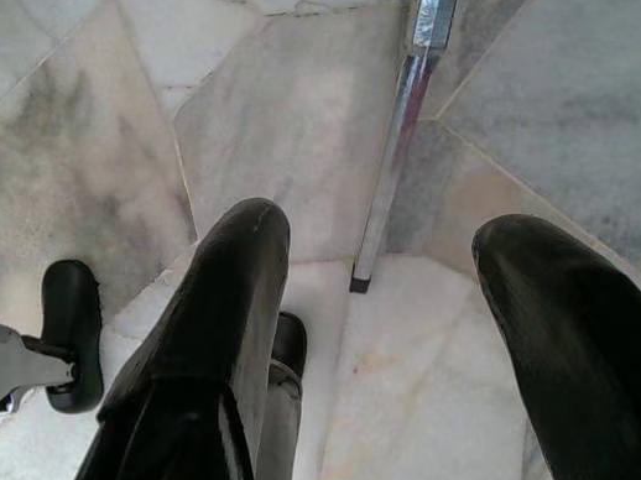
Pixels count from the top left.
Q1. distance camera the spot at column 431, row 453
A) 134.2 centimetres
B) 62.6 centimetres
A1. B) 62.6 centimetres

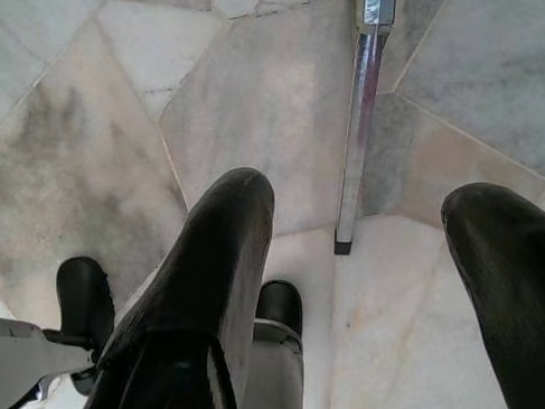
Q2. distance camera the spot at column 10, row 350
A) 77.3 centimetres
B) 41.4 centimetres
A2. B) 41.4 centimetres

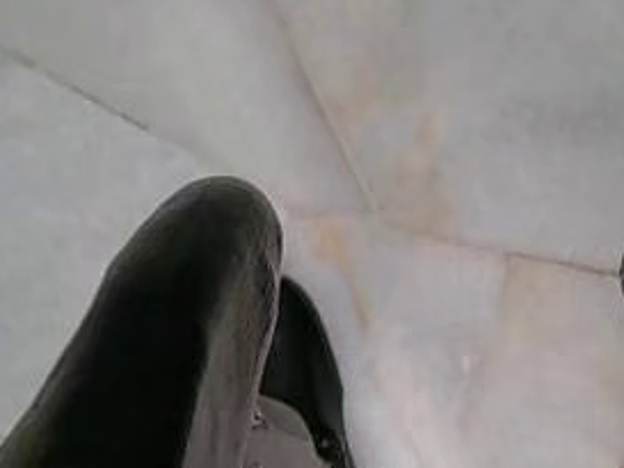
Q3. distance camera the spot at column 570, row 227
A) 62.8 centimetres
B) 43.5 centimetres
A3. A) 62.8 centimetres

